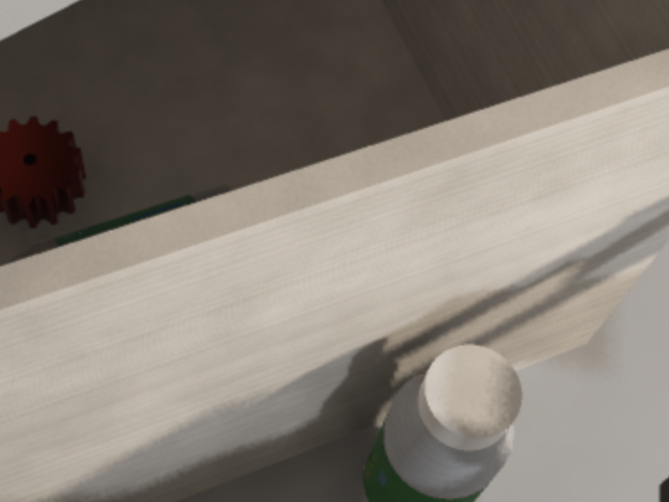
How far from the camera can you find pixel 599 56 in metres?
0.397

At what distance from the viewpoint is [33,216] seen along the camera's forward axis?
0.489 m

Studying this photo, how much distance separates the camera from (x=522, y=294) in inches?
15.72

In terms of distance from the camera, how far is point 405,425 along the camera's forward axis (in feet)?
1.241

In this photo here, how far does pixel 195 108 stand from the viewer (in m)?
0.532

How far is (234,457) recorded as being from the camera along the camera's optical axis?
0.434m

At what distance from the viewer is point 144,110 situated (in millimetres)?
529

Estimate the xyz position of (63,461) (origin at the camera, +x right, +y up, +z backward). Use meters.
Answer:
(-0.084, -0.065, -0.357)

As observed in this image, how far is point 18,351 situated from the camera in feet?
0.896

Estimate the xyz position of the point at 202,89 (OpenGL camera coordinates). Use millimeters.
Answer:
(-61, 75, -537)

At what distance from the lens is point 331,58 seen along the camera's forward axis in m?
0.551

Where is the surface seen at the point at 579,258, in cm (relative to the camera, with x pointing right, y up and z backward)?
(8.1, -0.2, -39.0)
